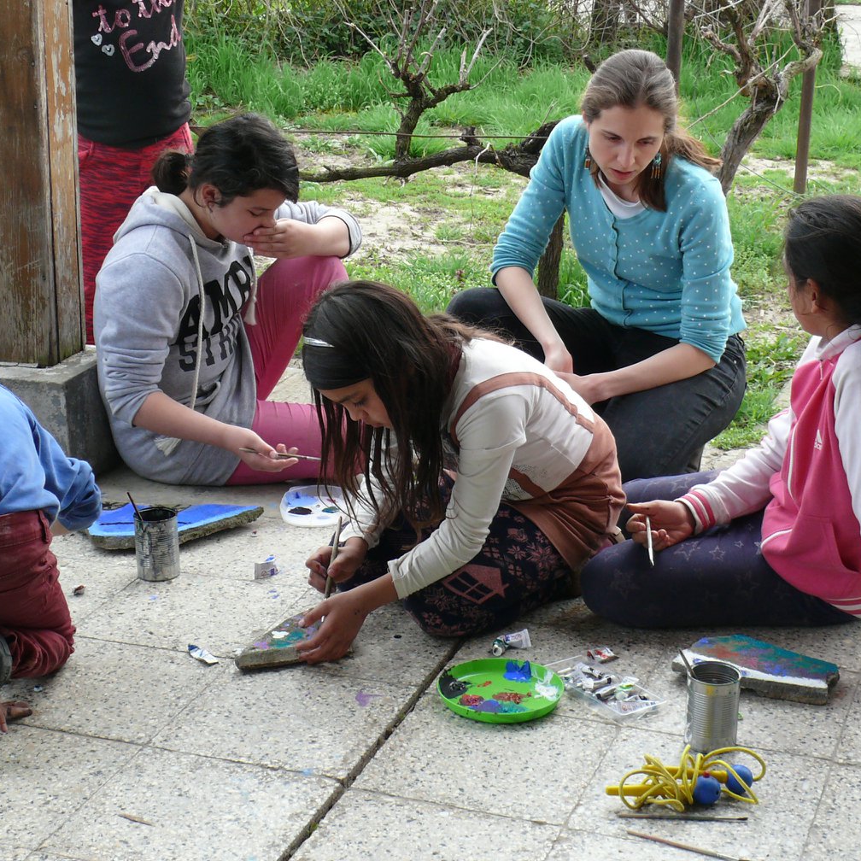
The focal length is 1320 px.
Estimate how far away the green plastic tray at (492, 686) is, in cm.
256.4
